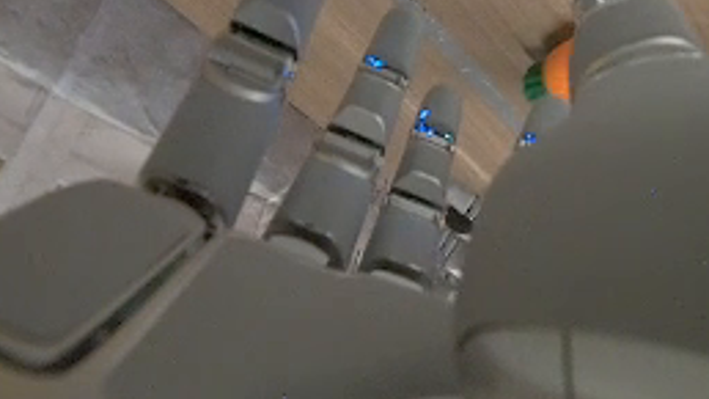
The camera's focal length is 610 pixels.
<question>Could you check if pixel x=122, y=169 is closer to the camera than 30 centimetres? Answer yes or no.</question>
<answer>No</answer>
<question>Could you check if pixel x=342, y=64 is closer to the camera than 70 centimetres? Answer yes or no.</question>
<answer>Yes</answer>
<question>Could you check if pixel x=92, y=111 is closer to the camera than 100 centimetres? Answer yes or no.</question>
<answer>Yes</answer>
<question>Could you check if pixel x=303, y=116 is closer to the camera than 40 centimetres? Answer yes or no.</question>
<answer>No</answer>
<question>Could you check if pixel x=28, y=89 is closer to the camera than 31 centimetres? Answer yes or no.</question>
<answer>No</answer>
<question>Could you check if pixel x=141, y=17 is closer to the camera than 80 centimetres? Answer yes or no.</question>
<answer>Yes</answer>
